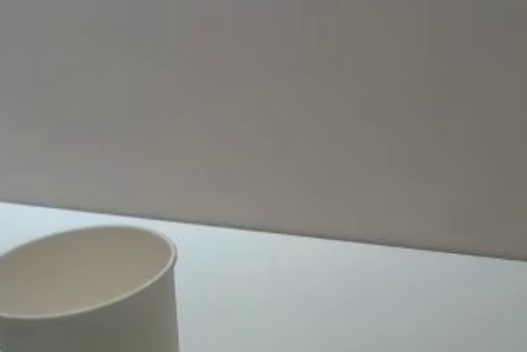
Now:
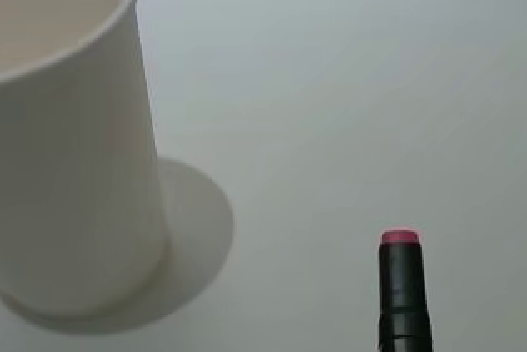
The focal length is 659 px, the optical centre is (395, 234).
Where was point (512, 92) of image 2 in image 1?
[458, 329]
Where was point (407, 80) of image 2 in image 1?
[378, 323]
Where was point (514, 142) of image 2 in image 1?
out of view
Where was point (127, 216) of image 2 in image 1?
out of view
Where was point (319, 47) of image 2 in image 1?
[315, 302]
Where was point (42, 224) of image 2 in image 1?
out of view
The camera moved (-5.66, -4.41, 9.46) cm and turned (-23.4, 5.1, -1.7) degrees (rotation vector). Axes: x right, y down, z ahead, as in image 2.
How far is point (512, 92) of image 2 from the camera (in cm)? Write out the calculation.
In image 1: (458, 329)
Lens distortion: small
Without the rotation = (458, 329) rotated by (23.4, -5.1, 1.7) degrees = (400, 56)
Disparity in x = 400 − 512 = -112 px
Pixels from centre = 400 − 395 = 5 px
Depth = (focal length × move right − pixels from centre × move ahead) / disparity = (659 × (-5.66) − 5 × 9.46) / (-112) = (-3729.94 − 47.3) / (-112) = -3777.24 / (-112) = 33.7 cm
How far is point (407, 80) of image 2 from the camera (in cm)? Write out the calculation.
In image 1: (378, 323)
Lens distortion: small
Without the rotation = (378, 323) rotated by (23.4, -5.1, 1.7) degrees = (318, 47)
Disparity in x = 318 − 407 = -89 px
Pixels from centre = 318 − 395 = -77 px
Depth = (focal length × move right − pixels from centre × move ahead) / disparity = (659 × (-5.66) − (-77) × 9.46) / (-89) = (-3729.94 − (-728.42)) / (-89) = -3001.52 / (-89) = 33.7 cm
